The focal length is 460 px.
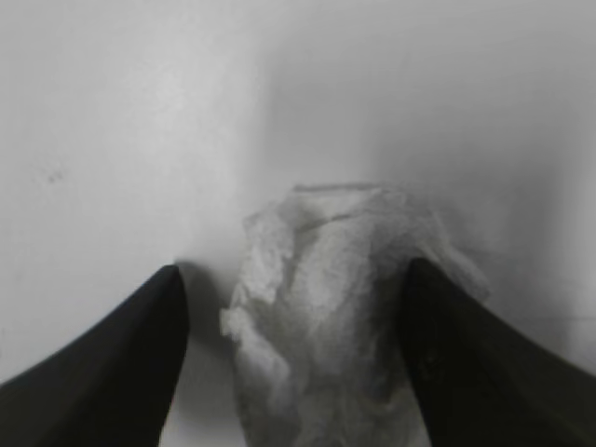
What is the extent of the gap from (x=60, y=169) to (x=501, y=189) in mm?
99

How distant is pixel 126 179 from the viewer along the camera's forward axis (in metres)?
0.10

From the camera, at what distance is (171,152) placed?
0.335 feet

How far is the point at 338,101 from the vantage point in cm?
9.9

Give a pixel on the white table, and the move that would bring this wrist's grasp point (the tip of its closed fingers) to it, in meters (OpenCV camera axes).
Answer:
(141, 122), offset (-0.034, -0.044, -0.020)

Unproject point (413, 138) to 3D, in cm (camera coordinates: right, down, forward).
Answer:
(2.5, -1.5, 10.0)

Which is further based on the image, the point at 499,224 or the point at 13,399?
the point at 499,224

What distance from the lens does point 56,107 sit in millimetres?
101

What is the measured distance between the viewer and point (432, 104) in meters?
0.10

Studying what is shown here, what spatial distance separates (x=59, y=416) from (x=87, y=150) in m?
0.06

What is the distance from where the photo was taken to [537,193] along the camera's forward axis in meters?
0.10

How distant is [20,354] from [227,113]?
0.08m

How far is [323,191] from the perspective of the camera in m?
0.10

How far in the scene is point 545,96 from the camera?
0.10 meters

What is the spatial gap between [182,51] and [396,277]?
68mm

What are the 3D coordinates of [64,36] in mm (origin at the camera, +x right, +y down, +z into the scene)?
(-50, -36, 98)

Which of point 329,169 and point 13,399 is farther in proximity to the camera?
point 329,169
